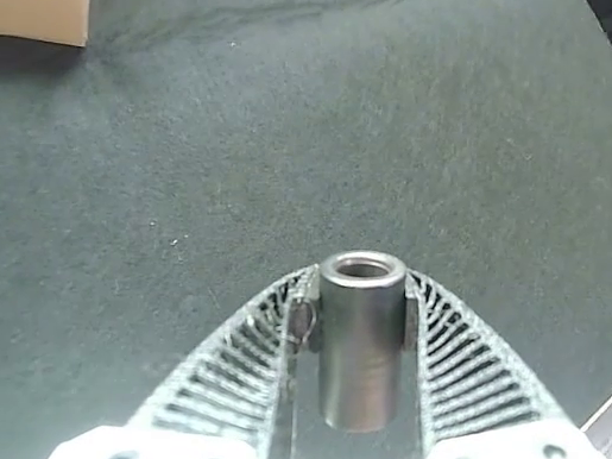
For my lab report, what is the width of the sleeve? (Unit: m) Format: JSON
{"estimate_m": 0.019}
Measure longest side of the sleeve. (Unit: m) Format: JSON
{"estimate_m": 0.043}
